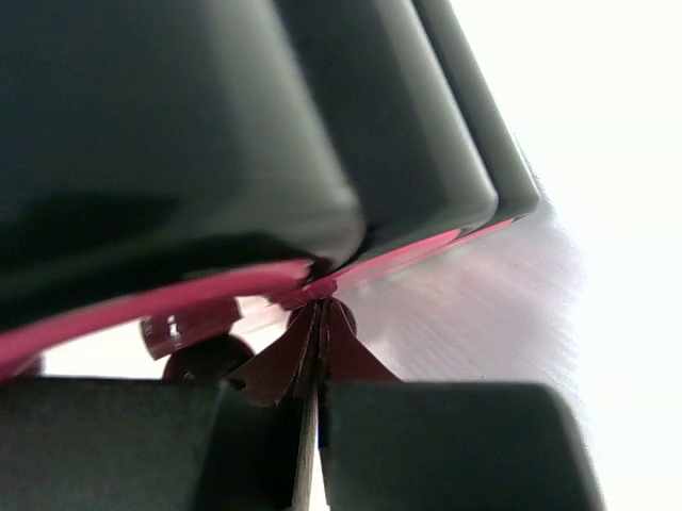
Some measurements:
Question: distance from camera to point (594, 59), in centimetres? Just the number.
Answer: 14.3

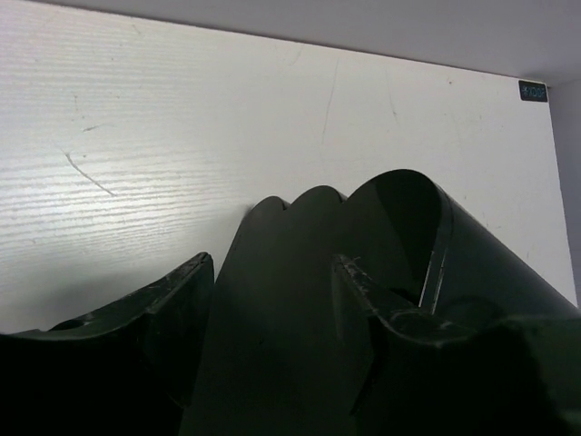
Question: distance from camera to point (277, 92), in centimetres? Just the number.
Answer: 32.3

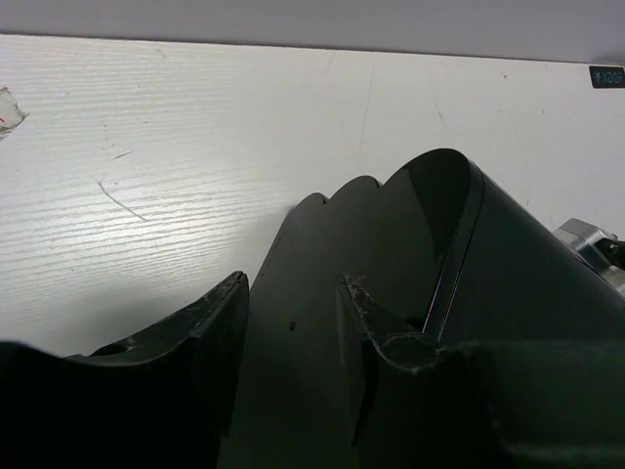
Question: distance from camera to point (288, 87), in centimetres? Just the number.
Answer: 32.4

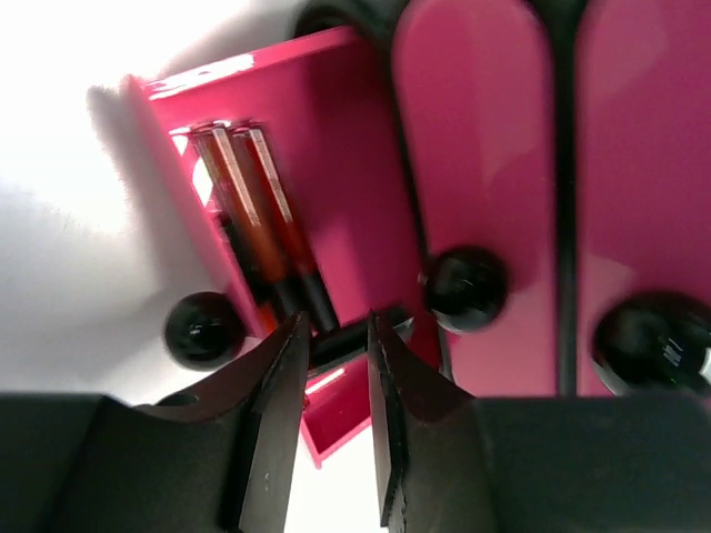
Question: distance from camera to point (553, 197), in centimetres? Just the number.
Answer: 12.2

